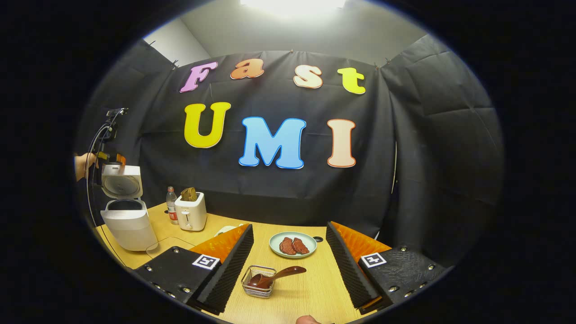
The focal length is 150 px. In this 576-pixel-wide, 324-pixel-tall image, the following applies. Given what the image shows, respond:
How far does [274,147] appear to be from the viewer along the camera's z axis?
2.431ft

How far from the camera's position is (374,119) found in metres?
0.740

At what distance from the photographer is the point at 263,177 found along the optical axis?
0.735 metres

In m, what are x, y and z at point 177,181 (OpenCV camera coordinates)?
(-0.720, 0.120, 0.719)

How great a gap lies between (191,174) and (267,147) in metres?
0.509

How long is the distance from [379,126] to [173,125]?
4.363 feet

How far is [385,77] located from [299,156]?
1.027 meters

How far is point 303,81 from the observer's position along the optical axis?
0.763m

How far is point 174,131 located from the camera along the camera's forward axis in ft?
2.341

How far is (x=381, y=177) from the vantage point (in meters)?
0.704

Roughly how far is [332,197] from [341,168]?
0.608ft

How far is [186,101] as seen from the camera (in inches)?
28.15

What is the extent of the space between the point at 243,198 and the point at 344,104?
840mm

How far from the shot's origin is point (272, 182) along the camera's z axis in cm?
73.5

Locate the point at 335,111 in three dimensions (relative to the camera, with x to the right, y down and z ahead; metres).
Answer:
(0.266, -0.345, 0.755)

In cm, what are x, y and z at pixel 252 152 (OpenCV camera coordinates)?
(-19.4, -7.0, 73.8)

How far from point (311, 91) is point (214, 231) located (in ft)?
3.284

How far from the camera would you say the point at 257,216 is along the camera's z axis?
0.726m
